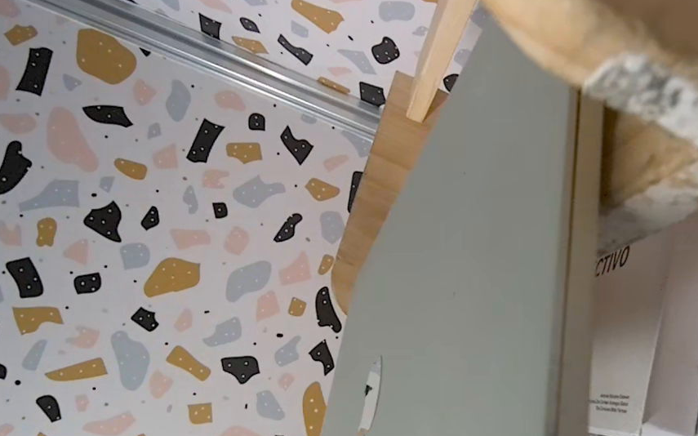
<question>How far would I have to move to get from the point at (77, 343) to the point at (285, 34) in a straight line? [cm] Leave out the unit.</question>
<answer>40.4</answer>
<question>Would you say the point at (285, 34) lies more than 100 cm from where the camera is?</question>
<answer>Nope.</answer>
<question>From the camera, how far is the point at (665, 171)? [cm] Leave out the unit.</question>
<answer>8.0</answer>
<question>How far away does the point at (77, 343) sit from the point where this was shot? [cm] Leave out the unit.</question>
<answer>72.7</answer>
